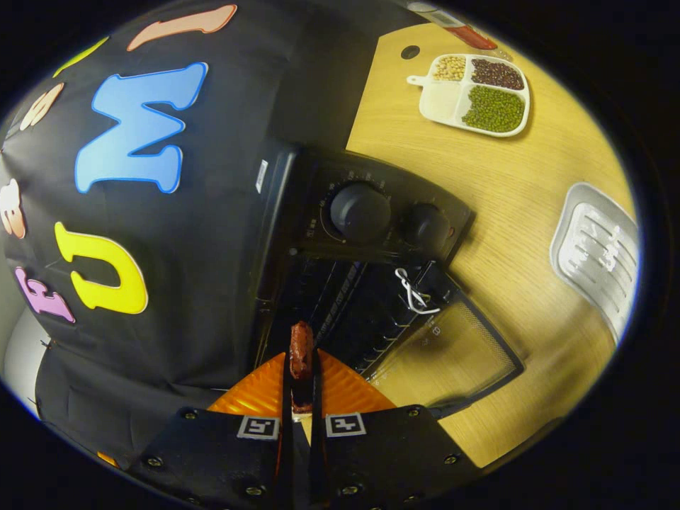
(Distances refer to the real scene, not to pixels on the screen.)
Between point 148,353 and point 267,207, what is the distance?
80.8cm

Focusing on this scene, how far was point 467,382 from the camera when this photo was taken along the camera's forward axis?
0.150 meters

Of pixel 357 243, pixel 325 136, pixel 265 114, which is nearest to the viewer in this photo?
pixel 357 243

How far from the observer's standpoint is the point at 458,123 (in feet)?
0.605

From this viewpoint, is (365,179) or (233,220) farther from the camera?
(233,220)

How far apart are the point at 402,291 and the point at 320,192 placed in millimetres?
145

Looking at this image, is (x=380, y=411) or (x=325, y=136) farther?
(x=325, y=136)

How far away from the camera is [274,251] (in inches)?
5.50

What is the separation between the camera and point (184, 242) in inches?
16.75

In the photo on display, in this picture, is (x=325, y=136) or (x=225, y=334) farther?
(x=225, y=334)

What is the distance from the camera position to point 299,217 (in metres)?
0.130

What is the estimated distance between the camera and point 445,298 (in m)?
0.193

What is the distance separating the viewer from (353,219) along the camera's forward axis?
0.131 metres

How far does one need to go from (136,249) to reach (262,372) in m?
0.534

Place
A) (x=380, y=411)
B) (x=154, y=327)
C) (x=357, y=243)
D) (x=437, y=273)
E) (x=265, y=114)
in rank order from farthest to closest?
(x=154, y=327) > (x=265, y=114) > (x=437, y=273) > (x=357, y=243) > (x=380, y=411)

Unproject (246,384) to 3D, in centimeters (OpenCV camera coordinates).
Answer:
(-4.1, 7.1, 8.5)

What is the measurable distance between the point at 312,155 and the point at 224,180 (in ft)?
1.190

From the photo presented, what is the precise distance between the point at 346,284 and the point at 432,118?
272 mm

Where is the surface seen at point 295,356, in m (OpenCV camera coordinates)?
(-0.021, 0.061, 0.107)

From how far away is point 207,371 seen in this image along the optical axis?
614mm

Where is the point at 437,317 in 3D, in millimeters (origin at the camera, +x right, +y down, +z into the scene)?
(99, 68, 202)

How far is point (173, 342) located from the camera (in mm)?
524

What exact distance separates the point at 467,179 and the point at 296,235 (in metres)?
0.200
